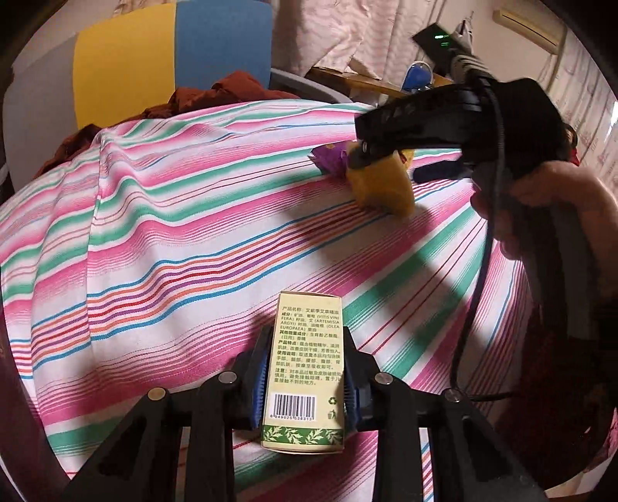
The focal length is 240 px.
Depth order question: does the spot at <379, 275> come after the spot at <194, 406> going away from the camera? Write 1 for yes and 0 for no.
1
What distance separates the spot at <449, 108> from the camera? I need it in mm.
approximately 80 mm
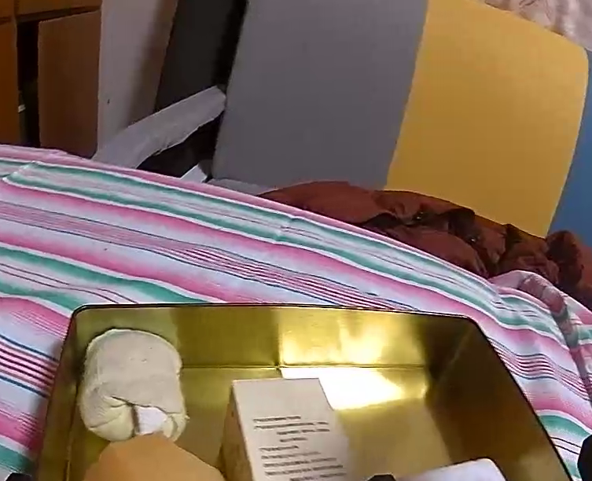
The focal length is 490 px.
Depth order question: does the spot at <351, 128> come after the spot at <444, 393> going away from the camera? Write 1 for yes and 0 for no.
1
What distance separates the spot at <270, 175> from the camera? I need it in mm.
approximately 1071 mm
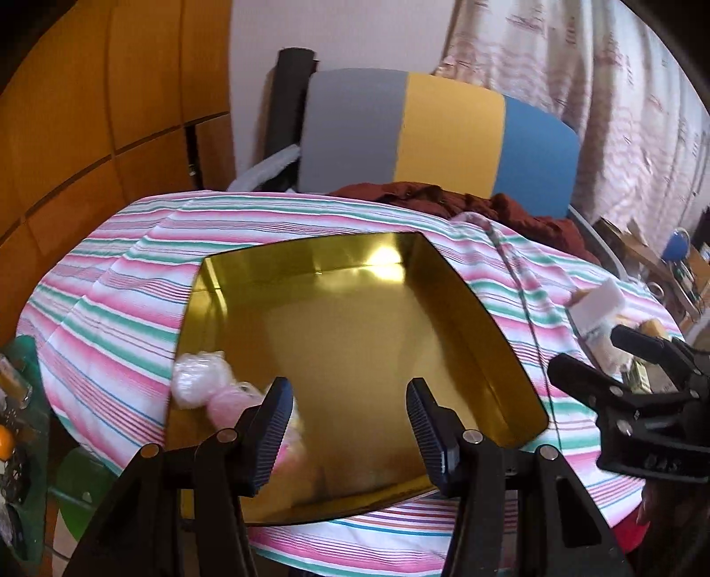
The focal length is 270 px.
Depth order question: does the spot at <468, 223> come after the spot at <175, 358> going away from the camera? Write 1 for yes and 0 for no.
1
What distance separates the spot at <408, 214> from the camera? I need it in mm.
approximately 485 mm
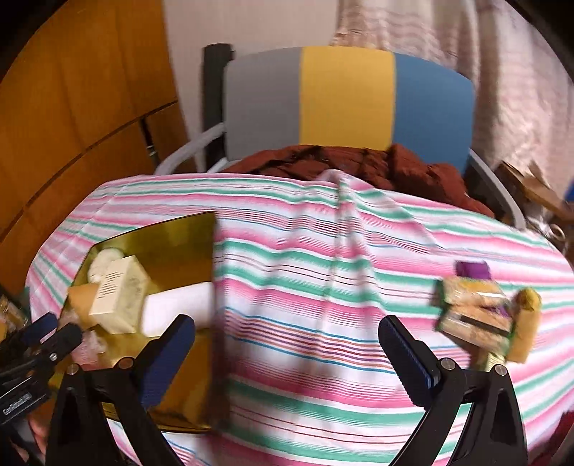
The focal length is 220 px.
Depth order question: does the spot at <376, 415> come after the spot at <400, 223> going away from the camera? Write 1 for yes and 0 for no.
0
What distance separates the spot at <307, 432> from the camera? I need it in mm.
approximately 151 mm
